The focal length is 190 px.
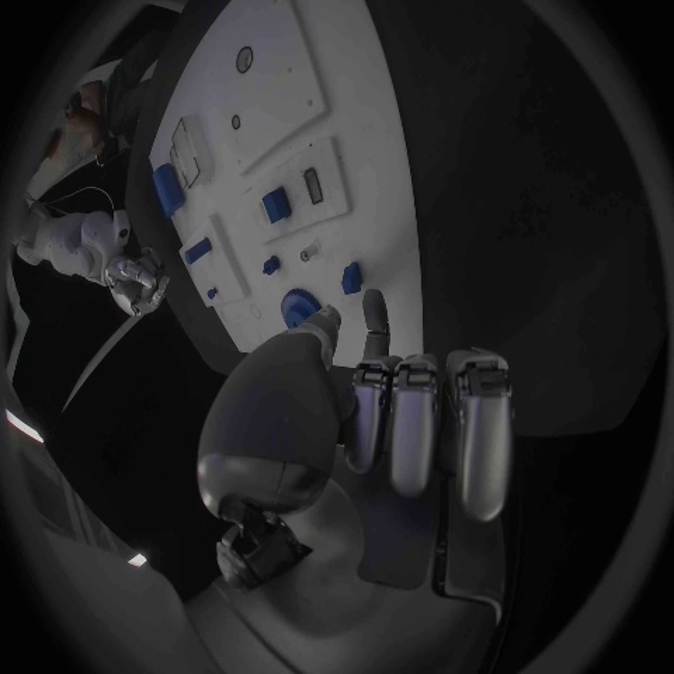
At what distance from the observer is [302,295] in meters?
0.216

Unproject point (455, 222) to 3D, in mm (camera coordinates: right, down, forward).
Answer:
(91, -72, 124)

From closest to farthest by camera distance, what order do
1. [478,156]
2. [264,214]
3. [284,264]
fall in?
[478,156]
[264,214]
[284,264]

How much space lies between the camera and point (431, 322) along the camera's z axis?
0.180 metres

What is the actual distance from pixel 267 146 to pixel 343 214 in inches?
3.42

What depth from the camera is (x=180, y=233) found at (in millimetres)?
259

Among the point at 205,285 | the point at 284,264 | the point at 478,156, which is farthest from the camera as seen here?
the point at 205,285

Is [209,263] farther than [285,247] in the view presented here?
Yes

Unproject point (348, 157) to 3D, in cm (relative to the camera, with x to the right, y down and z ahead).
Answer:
(0.7, -11.2, 12.5)

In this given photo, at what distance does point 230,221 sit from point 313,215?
12.9 centimetres

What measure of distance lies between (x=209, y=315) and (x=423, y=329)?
0.431 meters

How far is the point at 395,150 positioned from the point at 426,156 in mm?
23

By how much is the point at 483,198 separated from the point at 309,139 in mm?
142

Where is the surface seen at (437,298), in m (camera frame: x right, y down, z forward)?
(0.092, -0.029, 0.165)

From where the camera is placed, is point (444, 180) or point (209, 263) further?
point (209, 263)

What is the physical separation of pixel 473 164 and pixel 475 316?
0.109 meters

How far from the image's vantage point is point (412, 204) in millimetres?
126

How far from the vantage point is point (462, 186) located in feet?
0.350

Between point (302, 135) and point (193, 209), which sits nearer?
point (302, 135)

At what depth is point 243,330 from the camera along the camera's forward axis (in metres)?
0.339

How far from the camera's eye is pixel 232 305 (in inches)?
12.21

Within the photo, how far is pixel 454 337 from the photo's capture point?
0.178 metres

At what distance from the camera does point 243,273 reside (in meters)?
0.249
